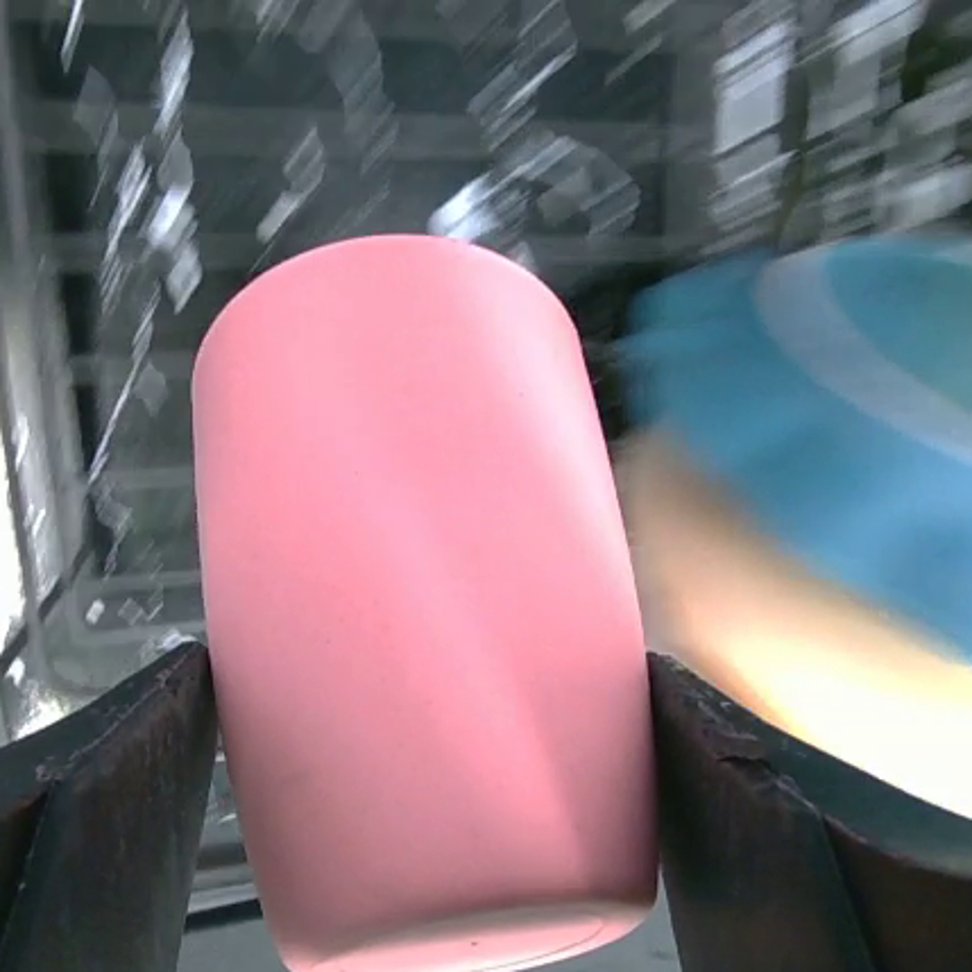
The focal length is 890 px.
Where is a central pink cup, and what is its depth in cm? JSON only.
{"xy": [422, 615], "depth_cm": 11.4}
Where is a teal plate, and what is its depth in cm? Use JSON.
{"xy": [943, 431], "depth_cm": 17.1}
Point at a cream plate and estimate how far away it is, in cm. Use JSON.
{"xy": [853, 703], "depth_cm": 17.4}
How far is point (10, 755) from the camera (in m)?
0.094
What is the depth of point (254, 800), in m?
0.118
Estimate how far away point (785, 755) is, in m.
0.098
